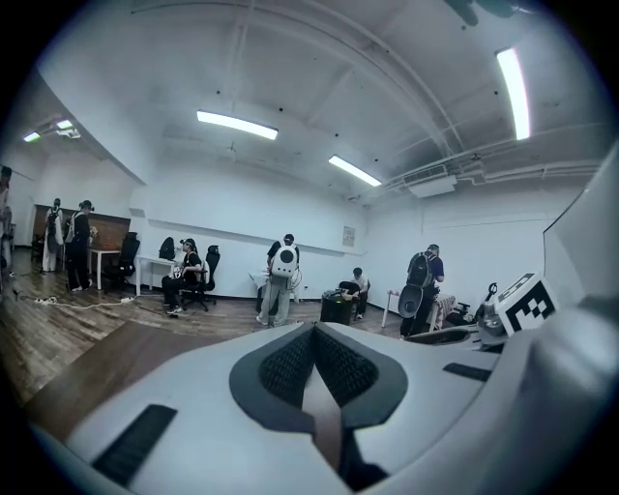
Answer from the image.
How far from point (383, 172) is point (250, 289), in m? 4.56
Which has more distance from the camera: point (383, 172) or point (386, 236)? point (386, 236)
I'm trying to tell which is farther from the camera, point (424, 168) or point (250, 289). point (250, 289)
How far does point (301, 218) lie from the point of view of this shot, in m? 3.92
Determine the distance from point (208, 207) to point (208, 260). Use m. 1.28
